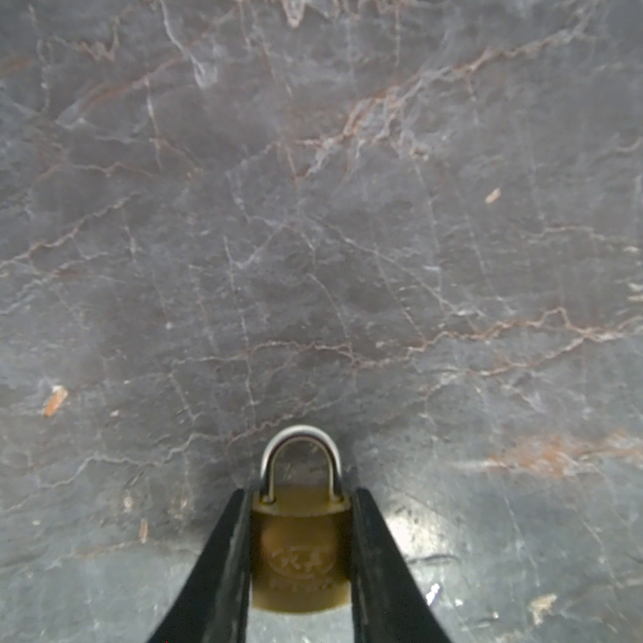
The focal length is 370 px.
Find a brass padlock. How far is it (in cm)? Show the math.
Position in the image: (299, 516)
Endpoints: (251, 518), (351, 518)
Span in pixels = 351 - 251 = 100 px
Actual span ≈ 2.3 cm
Depth = focal length · actual span / span in pixels = 370 · 2.3 / 100 = 8.5 cm
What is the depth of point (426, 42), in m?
0.09
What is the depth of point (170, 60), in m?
0.09
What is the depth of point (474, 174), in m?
0.09
